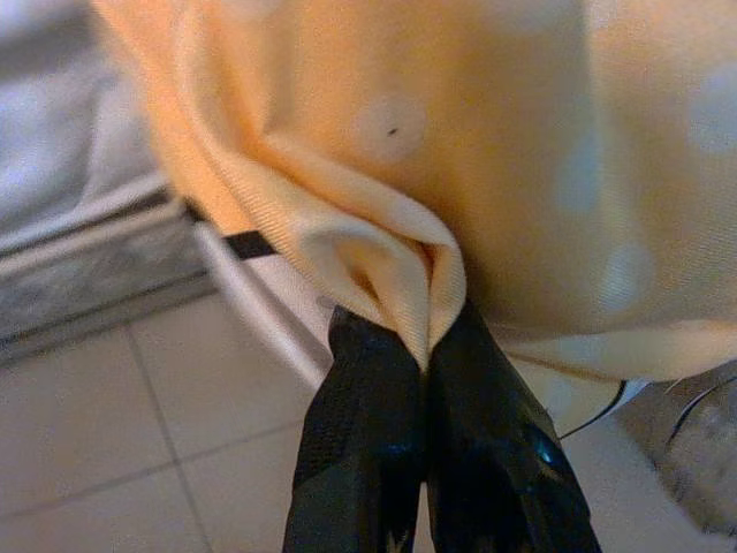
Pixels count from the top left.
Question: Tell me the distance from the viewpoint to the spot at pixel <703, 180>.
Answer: 7.0 cm

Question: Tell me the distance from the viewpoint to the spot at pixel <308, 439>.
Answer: 6.2 cm

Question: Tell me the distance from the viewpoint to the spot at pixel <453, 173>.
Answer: 7.2 cm

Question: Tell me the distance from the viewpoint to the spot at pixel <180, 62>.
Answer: 6.9 cm

